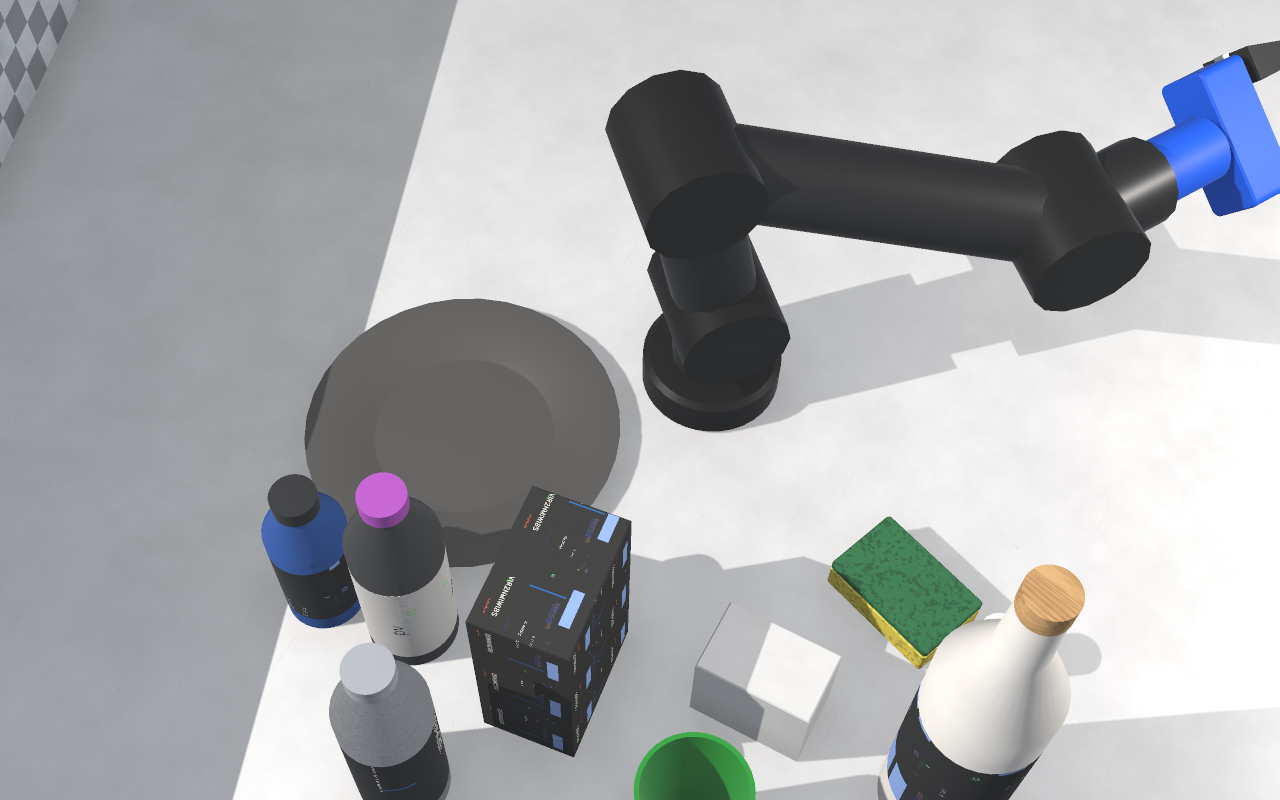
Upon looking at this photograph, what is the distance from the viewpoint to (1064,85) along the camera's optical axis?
131.4 cm

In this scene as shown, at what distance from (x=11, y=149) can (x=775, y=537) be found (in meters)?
0.71

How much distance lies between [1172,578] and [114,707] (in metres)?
0.72

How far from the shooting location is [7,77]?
1234 millimetres

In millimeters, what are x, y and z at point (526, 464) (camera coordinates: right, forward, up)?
(-82, 1096, -47)

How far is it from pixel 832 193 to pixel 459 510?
355 mm

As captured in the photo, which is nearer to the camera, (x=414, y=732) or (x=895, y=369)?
(x=414, y=732)

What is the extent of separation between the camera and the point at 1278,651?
1.03 m

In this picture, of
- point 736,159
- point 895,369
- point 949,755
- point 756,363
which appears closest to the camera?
point 949,755

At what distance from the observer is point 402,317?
115.0cm

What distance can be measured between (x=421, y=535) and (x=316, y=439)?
0.22 m

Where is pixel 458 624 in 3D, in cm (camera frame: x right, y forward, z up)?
(-12.3, 103.0, -15.2)

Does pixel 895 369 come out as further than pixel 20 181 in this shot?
No

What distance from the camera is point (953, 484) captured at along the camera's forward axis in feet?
3.61

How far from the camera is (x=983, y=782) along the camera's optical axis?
2.761ft

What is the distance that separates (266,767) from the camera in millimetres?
977

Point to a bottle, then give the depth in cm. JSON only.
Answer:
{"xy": [388, 728], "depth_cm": 83.9}

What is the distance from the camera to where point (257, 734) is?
988mm
